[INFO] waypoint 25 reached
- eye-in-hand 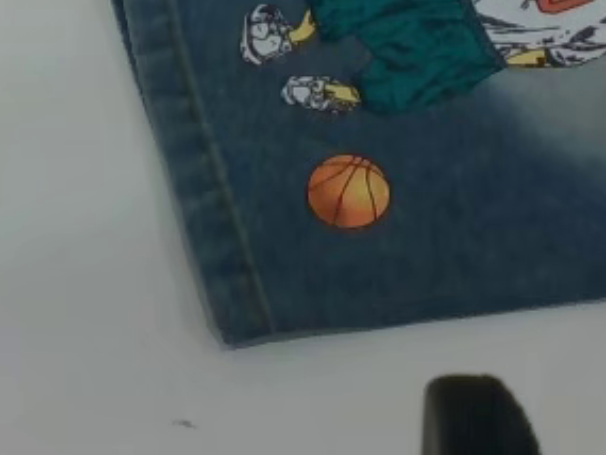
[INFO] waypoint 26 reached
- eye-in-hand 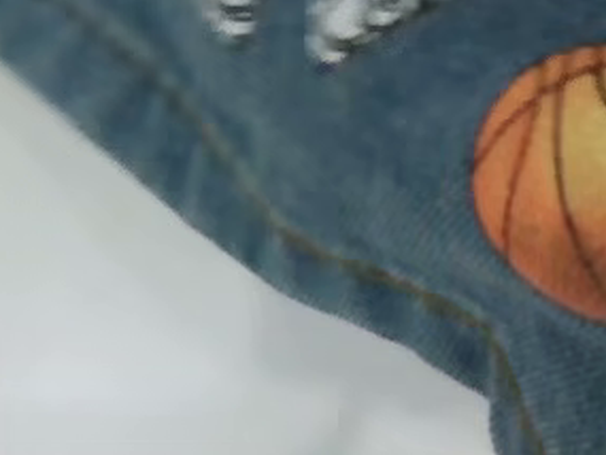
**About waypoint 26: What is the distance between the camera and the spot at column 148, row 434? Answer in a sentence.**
From where the picture was taken, the spot at column 148, row 434 is about 0.263 m away.

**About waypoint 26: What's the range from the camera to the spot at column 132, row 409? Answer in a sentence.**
The spot at column 132, row 409 is at a depth of 0.263 m.

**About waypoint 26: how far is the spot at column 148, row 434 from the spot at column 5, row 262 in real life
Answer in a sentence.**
The straight-line distance between the spot at column 5, row 262 and the spot at column 148, row 434 is 0.046 m.

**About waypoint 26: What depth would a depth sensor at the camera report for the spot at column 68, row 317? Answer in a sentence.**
Measured from the camera, the spot at column 68, row 317 is 0.264 m away.

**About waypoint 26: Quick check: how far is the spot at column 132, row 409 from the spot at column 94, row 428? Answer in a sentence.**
The distance separating the spot at column 132, row 409 and the spot at column 94, row 428 is roughly 0.010 m.

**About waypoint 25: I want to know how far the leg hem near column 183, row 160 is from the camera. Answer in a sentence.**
The range from the camera to the leg hem near column 183, row 160 is 0.438 m.

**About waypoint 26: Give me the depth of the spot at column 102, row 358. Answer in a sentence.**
The spot at column 102, row 358 is at a depth of 0.263 m.

